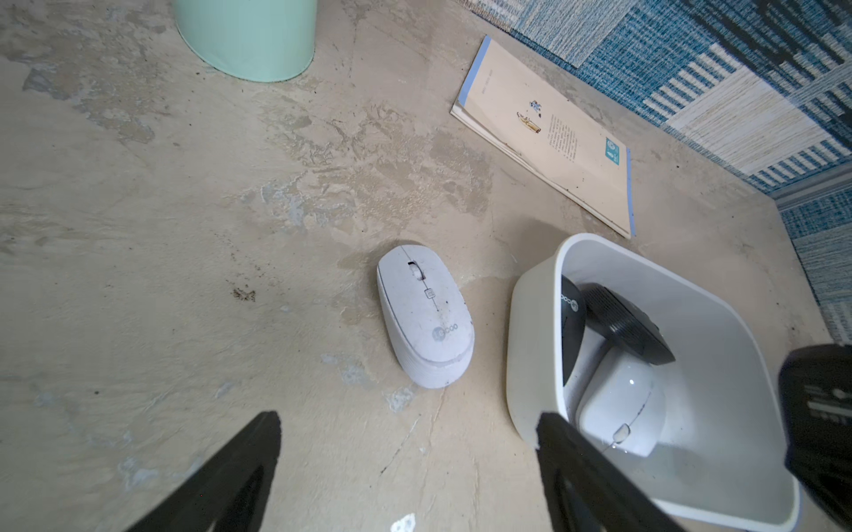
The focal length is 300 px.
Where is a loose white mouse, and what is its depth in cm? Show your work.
Pixel: (424, 317)
Endpoints: (386, 327), (465, 303)
Span in the image = √((465 - 386)² + (327 - 303)²) = 83 px
Physical span ≈ 5.8 cm
Depth = focal length · physical span / span in the image = 300 · 5.8 / 83 = 21.0 cm
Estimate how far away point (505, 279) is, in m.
0.27
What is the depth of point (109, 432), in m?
0.15
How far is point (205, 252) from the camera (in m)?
0.19
